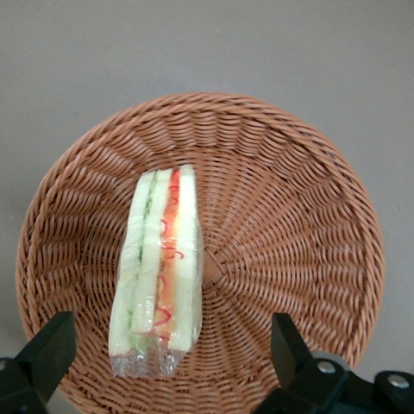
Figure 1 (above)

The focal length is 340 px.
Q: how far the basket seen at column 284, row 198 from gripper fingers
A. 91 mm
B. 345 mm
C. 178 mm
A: C.
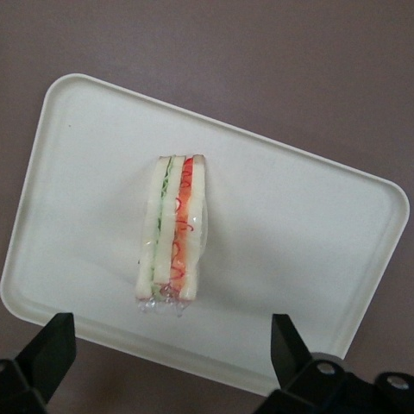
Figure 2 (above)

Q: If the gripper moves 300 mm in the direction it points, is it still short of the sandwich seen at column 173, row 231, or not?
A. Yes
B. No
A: B.
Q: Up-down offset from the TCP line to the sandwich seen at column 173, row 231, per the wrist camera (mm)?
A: up 16 mm
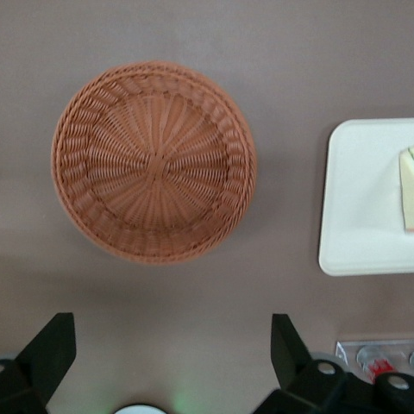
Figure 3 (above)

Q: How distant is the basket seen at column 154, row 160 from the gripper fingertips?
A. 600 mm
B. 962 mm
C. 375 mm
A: C.
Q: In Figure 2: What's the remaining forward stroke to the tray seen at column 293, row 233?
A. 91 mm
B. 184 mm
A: B.
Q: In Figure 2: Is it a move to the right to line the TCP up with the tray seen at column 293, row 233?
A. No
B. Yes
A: B.
